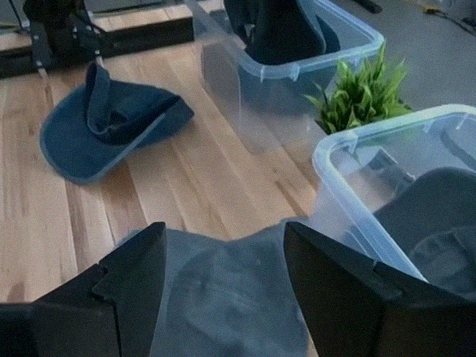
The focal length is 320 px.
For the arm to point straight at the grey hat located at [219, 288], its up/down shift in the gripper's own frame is 134 mm down.
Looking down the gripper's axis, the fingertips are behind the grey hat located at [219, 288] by 135 mm.
